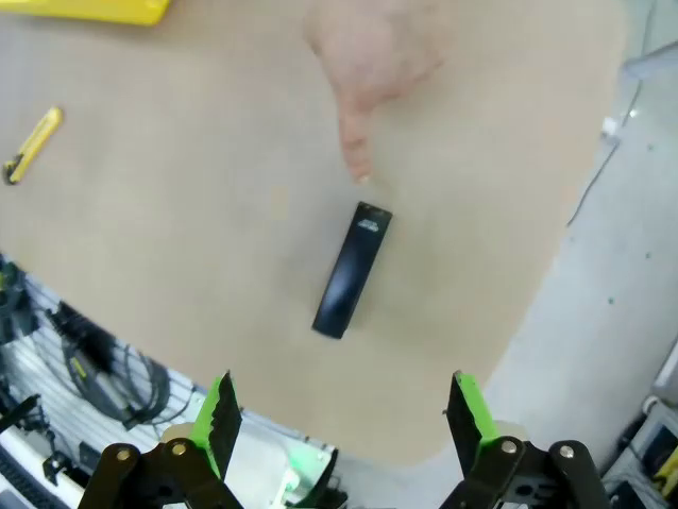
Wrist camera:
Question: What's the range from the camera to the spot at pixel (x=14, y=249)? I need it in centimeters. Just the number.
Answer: 41

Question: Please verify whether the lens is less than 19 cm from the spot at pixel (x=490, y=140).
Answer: no

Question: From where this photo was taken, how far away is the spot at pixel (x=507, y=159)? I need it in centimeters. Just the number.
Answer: 33

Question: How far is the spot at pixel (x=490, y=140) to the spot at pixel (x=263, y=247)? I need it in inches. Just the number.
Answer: 9

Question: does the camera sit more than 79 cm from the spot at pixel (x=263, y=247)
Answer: no

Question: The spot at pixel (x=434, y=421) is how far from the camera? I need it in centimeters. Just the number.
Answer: 37

